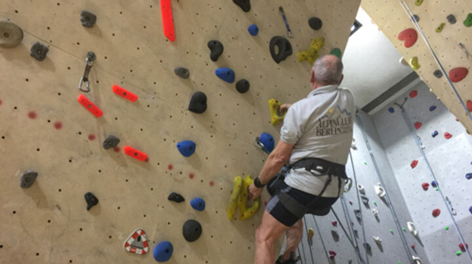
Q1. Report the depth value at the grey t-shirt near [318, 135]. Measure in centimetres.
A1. 224.5 centimetres.

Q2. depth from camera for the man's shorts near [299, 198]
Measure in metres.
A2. 2.259 metres.

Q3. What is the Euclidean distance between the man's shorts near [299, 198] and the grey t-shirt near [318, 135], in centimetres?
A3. 37.0 centimetres.

